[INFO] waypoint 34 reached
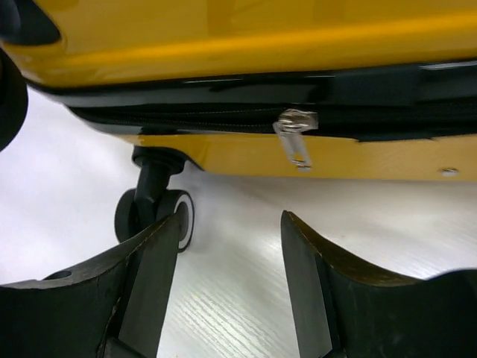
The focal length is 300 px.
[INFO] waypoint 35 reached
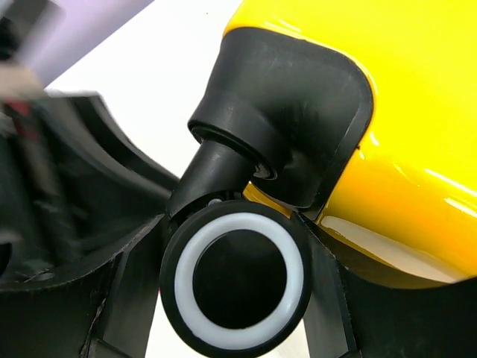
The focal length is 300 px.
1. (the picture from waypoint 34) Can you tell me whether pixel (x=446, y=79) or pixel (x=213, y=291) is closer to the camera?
pixel (x=446, y=79)
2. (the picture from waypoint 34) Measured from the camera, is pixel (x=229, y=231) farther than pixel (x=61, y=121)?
no
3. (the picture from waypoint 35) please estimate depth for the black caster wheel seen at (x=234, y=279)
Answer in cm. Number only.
10
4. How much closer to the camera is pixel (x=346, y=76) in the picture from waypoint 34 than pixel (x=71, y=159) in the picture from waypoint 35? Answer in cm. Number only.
3
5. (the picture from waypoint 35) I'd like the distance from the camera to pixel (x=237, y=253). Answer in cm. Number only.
10
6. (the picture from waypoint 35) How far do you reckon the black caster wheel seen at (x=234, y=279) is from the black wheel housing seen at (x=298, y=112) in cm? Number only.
7
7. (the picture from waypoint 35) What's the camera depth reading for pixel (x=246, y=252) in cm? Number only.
10
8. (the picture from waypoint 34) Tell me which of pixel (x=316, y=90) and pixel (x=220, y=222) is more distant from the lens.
pixel (x=220, y=222)
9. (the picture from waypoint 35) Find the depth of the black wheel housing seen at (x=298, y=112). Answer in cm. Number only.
11
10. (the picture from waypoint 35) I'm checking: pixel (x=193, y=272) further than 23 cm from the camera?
no
